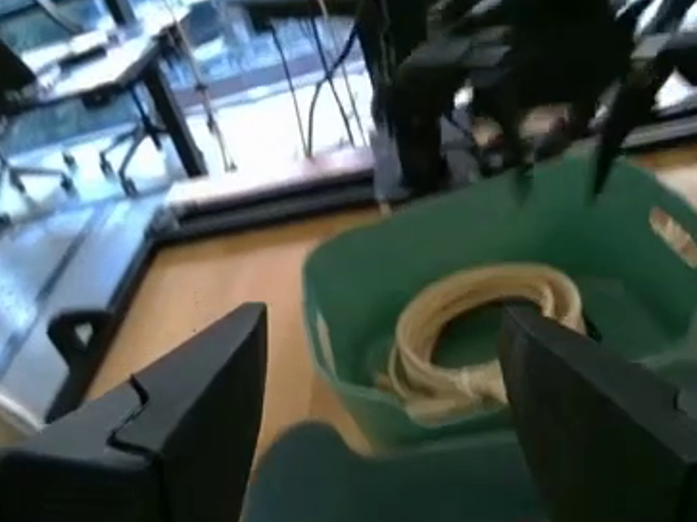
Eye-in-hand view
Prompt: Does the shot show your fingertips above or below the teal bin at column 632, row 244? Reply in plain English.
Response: The fingertips appear below the teal bin at column 632, row 244 in the shot.

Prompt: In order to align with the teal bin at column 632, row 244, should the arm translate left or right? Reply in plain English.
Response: Right, judging by the image.

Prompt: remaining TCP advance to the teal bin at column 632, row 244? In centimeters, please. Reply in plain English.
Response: 35.1 cm more.

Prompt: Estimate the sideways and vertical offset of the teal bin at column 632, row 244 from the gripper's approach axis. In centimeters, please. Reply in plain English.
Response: Move 22.8 cm to the right and 12.5 cm down.

